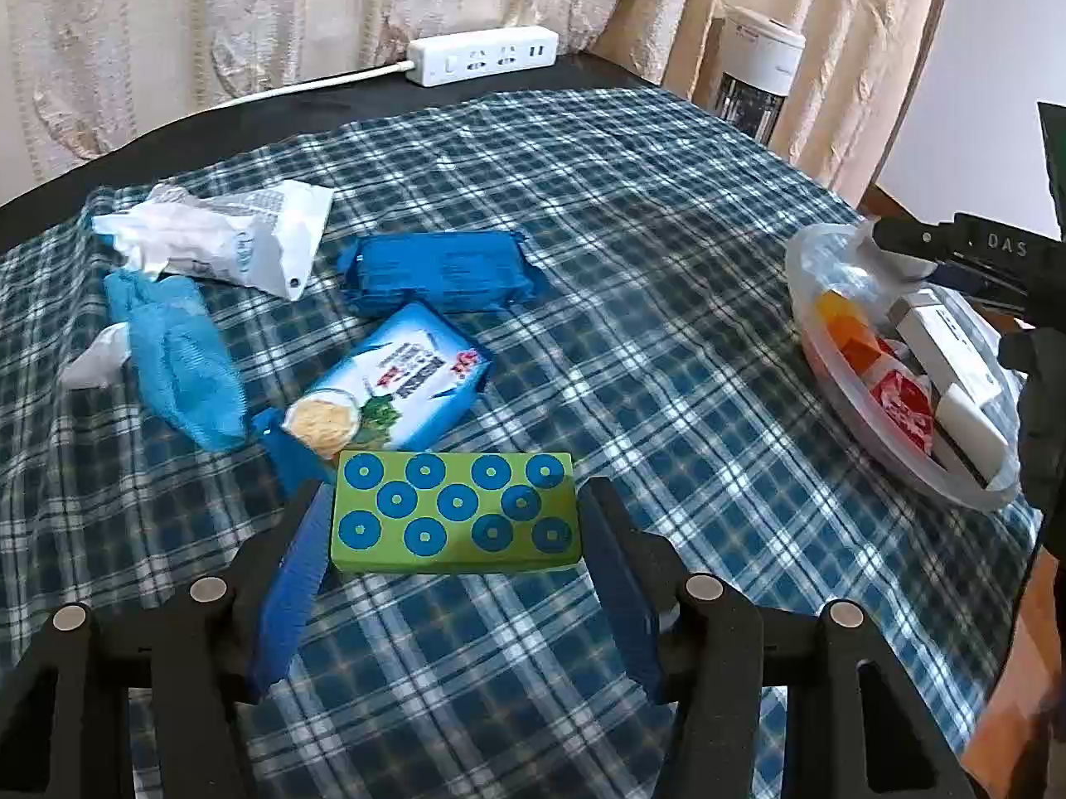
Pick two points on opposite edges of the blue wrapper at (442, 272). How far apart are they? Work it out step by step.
Real span ≈ 9.7 cm
Opposite edges: (340, 277), (537, 268)
Span in pixels = sqrt((537 - 340)^2 + (277 - 268)^2) = 197 px
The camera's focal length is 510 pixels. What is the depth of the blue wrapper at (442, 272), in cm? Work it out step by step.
Depth = focal length * real span / span in pixels = 510 * 9.7 / 197 = 25.1 cm
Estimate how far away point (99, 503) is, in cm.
16.5
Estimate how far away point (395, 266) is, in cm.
23.6
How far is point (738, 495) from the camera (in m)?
0.188
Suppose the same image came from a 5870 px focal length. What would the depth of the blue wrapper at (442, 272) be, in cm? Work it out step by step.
Depth = focal length * real span / span in pixels = 5870 * 9.7 / 197 = 289.0 cm
